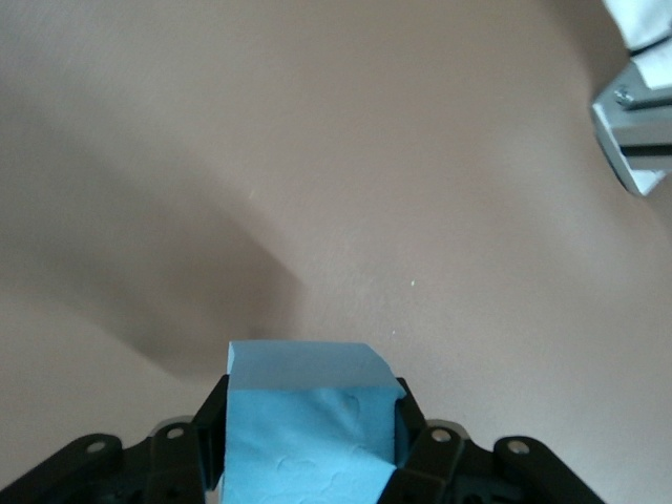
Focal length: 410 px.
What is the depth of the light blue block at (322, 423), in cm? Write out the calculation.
Actual size: about 5.1 cm
Edges: (227, 421), (393, 426)
Apparent size = sqrt((393 - 227)^2 + (426 - 421)^2) = 166 px
Depth = focal length * actual size / apparent size = 410 * 5.1 / 166 = 12.6 cm
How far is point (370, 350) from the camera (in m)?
0.17
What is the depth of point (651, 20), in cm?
25.9
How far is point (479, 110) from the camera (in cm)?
24.2
